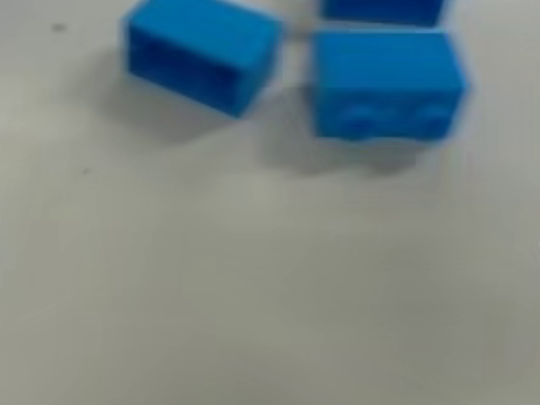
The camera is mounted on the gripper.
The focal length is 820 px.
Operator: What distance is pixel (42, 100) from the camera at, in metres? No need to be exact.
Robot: ~0.19 metres
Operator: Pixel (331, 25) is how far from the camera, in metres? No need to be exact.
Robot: ~0.21 metres
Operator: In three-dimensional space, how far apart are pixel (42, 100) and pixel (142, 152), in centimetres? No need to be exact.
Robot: ~3 centimetres
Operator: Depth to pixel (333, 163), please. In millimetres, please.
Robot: ~183 millimetres
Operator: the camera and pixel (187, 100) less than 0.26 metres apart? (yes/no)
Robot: yes
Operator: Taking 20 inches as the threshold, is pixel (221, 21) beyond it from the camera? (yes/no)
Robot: no
